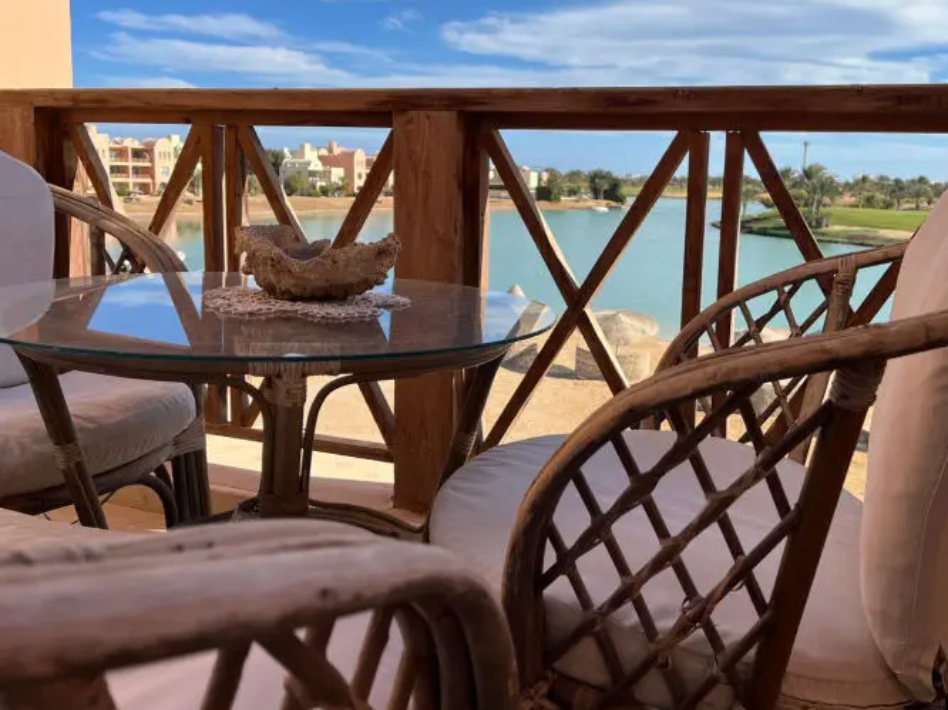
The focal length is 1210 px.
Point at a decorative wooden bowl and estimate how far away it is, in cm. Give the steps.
Location: (313, 263)
Opposite edges: (245, 258), (390, 269)
Apparent size = √((390 − 245)² + (269 − 258)²) = 145 px
True size ≈ 20.0 cm
Distance = focal length × true size / apparent size = 1210 × 20.0 / 145 = 166.9 cm
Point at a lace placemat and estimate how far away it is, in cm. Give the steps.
Location: (299, 309)
Opposite edges: (202, 303), (409, 305)
Apparent size = √((409 − 202)² + (305 − 303)²) = 207 px
True size ≈ 28.0 cm
Distance = focal length × true size / apparent size = 1210 × 28.0 / 207 = 163.7 cm
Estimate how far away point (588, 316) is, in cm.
225.4
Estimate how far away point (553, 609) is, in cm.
121.0
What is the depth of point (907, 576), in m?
1.085
